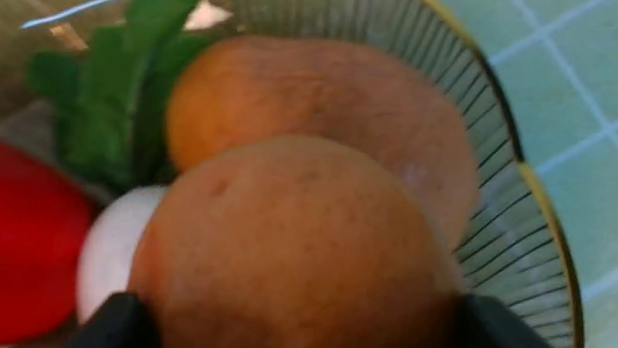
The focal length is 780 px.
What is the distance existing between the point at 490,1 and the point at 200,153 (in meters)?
0.134

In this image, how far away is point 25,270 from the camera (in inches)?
7.47

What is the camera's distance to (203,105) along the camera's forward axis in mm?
190

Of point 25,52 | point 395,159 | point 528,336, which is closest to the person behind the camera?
point 528,336

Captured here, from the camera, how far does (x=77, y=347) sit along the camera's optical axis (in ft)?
0.314

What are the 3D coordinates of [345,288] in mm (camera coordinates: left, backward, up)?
(-5, -104, -15)

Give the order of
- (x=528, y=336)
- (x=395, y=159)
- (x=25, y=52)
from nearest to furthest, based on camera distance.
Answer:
(x=528, y=336)
(x=395, y=159)
(x=25, y=52)

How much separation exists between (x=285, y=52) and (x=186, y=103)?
0.029m

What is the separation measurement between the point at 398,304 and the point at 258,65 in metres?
0.095

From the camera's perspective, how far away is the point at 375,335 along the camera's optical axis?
104 mm

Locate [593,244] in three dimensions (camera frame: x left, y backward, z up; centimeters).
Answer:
(-9.0, -25.0, -2.2)

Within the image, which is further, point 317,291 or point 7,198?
point 7,198

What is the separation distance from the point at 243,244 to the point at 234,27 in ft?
0.440

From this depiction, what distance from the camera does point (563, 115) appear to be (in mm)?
262

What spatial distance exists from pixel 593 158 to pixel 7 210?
0.596 ft

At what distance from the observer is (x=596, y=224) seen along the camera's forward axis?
0.828 ft

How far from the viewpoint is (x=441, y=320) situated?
11.2 cm

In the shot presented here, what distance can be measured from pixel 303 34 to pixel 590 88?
4.07 inches

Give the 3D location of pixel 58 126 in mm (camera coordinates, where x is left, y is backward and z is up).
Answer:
(75, -229, 14)

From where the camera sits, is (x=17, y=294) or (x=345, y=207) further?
(x=17, y=294)

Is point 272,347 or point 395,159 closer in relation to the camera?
point 272,347

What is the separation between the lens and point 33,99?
0.801 feet

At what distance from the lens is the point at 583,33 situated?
27.2 cm
